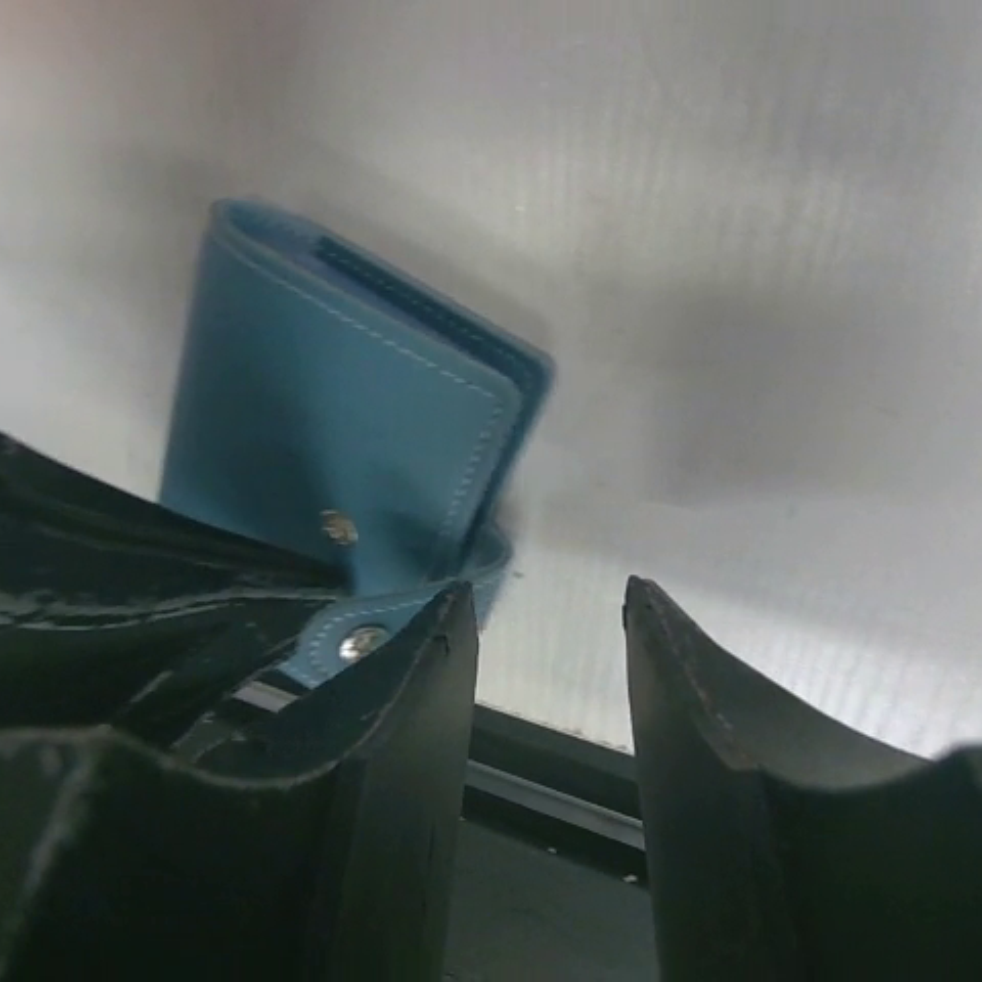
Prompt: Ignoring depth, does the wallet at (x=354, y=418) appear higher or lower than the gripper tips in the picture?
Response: Higher.

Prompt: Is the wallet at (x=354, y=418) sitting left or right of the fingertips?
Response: Left.

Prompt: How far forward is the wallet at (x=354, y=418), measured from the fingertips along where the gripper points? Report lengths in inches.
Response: Approx. 1.7 in.

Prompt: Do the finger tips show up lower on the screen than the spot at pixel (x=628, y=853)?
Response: No.

